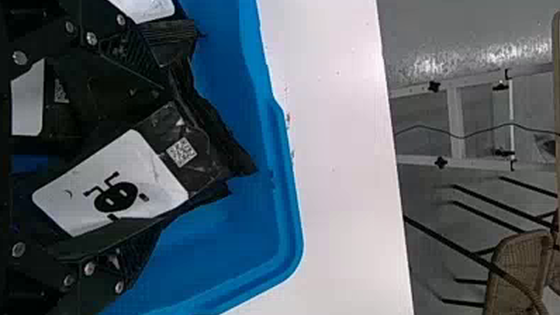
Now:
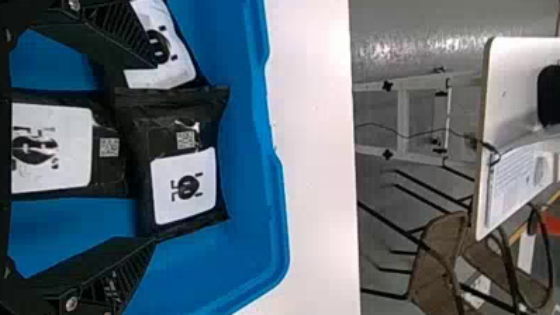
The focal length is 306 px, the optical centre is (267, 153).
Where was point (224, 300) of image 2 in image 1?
[214, 293]
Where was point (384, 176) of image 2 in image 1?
[440, 192]
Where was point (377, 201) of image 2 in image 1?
[433, 220]
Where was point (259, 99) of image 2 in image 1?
[249, 29]
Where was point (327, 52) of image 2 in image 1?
[347, 8]
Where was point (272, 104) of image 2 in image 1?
[281, 65]
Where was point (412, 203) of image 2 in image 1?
[477, 223]
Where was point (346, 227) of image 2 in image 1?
[389, 224]
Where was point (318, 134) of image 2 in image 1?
[343, 105]
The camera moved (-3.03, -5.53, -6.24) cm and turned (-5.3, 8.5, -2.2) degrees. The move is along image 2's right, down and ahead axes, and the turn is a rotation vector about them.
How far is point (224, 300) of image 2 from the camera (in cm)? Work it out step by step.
In image 1: (214, 293)
Lens distortion: small
With the camera's turn undone = (214, 293) rotated by (5.3, -8.5, 2.2) degrees = (164, 262)
Disparity in x = 164 - 224 = -60 px
Pixels from centre = 164 - 267 = -103 px
Depth = (focal length * move right - pixels from centre * move ahead) / disparity = (306 * (-3.03) - (-103) * (-6.24)) / (-60) = (-927.18 - 642.72) / (-60) = -1569.9 / (-60) = 26.2 cm
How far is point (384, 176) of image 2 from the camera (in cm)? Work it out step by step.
In image 1: (440, 192)
Lens distortion: small
With the camera's turn undone = (440, 192) rotated by (5.3, -8.5, 2.2) degrees = (382, 167)
Disparity in y = 167 - 176 = -9 px, too small to triangulate
Estimated depth ≈ 182.0 cm
